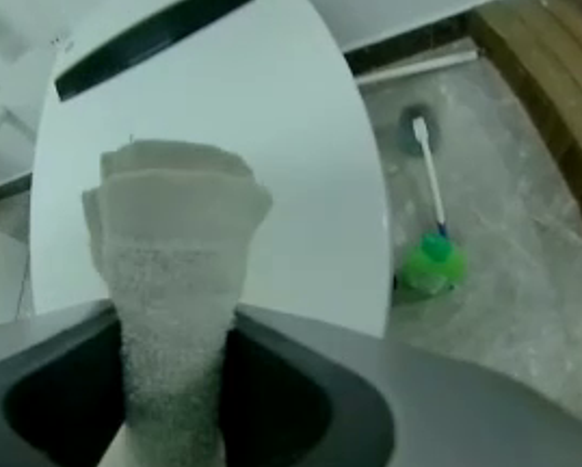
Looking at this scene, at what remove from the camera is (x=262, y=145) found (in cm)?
25.7

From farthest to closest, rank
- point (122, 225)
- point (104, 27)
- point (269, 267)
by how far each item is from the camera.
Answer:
point (104, 27) → point (269, 267) → point (122, 225)

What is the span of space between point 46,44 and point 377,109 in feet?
2.662

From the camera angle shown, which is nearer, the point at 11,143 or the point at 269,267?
the point at 269,267

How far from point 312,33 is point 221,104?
0.106m

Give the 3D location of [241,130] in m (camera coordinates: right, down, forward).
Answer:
(-0.039, -0.085, 0.263)

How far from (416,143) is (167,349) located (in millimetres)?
740

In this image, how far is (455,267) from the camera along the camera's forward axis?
0.508 metres

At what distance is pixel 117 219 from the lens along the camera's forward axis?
80 millimetres

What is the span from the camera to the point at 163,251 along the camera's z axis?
0.082 meters

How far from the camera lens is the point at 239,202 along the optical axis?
0.300 feet

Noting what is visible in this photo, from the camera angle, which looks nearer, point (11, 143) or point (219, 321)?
point (219, 321)

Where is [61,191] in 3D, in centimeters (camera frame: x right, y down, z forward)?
(-25.1, -3.7, 30.2)

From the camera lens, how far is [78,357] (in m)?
0.069

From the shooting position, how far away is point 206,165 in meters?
0.092

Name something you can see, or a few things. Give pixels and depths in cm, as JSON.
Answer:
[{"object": "green brush", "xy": [425, 260], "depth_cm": 51.0}, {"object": "pale folded cloth", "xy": [176, 292], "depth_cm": 8.5}]

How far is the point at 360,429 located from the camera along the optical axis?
61 millimetres

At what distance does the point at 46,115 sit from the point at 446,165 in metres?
0.766
